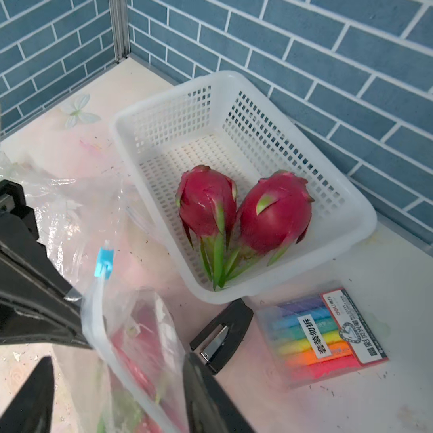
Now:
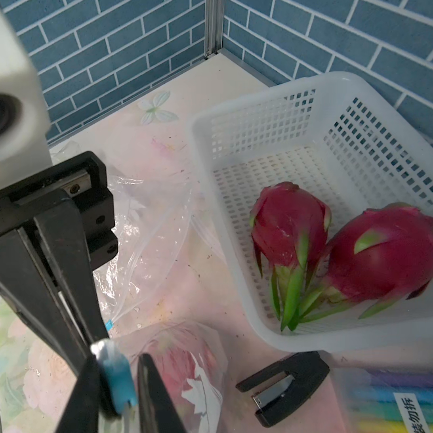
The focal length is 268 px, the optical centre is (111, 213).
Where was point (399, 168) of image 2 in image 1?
[277, 144]
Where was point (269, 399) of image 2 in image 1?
[214, 351]
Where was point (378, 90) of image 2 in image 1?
[254, 84]
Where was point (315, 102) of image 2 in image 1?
[212, 96]
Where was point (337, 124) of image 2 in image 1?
[230, 113]
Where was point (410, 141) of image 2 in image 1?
[280, 122]
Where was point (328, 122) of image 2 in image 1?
[223, 113]
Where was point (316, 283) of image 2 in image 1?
[233, 245]
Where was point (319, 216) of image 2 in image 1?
[228, 190]
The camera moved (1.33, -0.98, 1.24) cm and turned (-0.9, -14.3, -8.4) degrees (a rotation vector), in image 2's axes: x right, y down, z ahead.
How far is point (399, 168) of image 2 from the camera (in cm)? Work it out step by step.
Same point in image 1: (277, 144)
Lens distortion: small
Corrected for the turn = (277, 144) rotated by (0.9, 14.3, 8.4) degrees = (402, 160)
Parallax in y = 160 - 168 = -8 px, too small to triangulate
Depth by eye ≈ 36.2 cm
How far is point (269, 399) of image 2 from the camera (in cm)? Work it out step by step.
Same point in image 1: (214, 351)
Lens distortion: small, but non-square pixels can throw off triangulation
Depth by eye ≈ 32.1 cm
